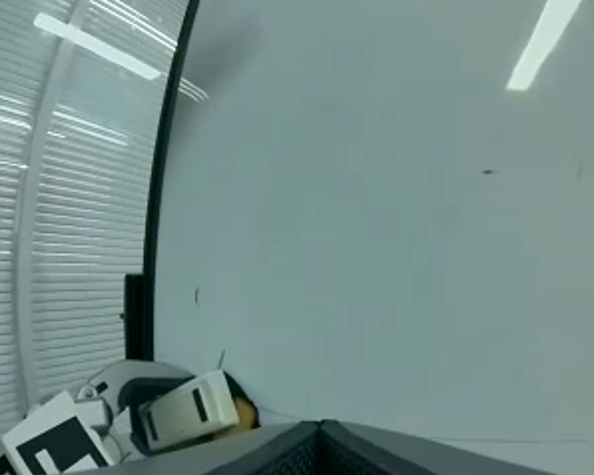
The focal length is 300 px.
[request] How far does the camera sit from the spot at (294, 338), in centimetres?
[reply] I'd say 25.8 centimetres.
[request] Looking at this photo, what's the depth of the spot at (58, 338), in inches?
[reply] Close to 21.9 inches.
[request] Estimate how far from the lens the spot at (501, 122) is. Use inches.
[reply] I'd say 7.9 inches.
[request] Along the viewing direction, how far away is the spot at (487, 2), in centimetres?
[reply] I'd say 21.1 centimetres.
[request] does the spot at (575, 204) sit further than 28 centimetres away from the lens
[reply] no
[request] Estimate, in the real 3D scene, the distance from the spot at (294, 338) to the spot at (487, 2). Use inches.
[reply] Estimated: 14.1 inches.
